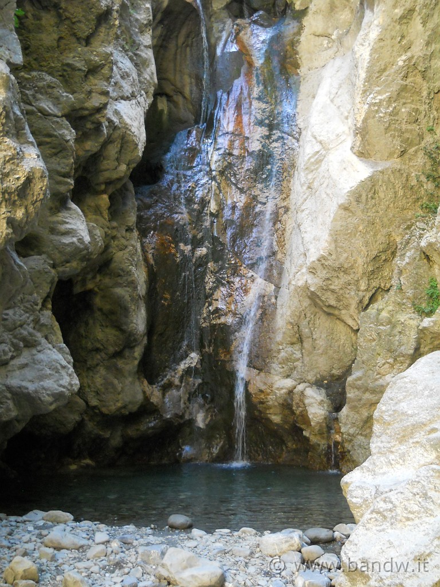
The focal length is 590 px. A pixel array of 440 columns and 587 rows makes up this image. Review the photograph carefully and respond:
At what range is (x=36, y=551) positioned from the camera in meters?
5.15

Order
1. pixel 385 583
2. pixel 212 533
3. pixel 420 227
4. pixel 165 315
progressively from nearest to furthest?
pixel 385 583 → pixel 212 533 → pixel 420 227 → pixel 165 315

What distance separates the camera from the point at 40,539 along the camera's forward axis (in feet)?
18.1

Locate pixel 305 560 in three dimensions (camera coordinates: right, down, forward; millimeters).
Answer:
(740, 2321, 5156)

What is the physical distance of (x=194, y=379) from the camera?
37.7 feet

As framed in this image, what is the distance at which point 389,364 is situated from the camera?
918cm

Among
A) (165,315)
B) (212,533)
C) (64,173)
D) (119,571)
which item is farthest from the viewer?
(165,315)

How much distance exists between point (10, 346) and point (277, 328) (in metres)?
5.58

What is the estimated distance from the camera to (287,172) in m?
12.1

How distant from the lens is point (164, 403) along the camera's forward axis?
36.8 ft

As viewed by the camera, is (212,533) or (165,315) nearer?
(212,533)

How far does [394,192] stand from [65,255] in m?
5.34

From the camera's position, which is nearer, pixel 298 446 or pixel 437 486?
pixel 437 486

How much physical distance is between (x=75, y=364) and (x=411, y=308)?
5.69 m

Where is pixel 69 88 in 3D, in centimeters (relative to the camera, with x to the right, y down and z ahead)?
(-193, -261, 756)

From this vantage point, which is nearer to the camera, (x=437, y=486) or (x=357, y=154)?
(x=437, y=486)

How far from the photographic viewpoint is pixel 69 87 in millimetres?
7562

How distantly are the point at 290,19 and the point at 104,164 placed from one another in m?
7.25

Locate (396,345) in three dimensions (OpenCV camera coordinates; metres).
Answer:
(2.72, 0.81, 9.12)

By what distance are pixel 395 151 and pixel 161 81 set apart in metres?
7.29

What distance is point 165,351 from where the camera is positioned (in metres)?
11.5

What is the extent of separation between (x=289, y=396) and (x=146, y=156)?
6385mm

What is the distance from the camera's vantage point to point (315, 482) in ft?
29.5
